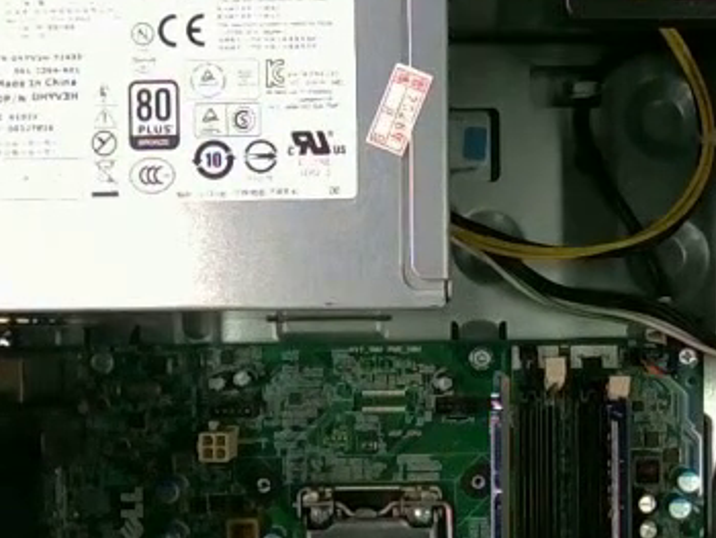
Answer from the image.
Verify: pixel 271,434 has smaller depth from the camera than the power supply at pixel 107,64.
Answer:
no
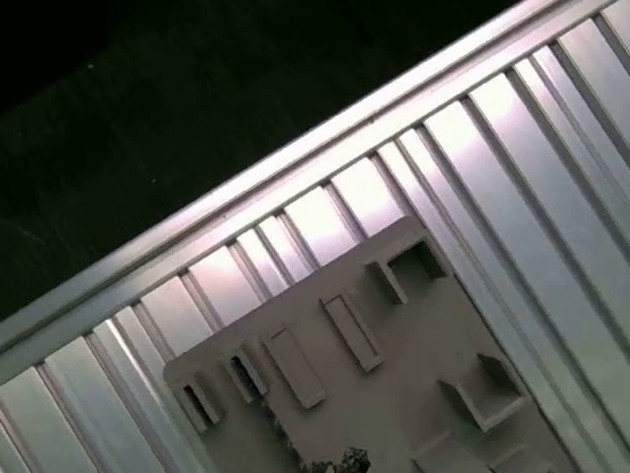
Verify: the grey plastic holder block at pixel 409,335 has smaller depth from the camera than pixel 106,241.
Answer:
yes
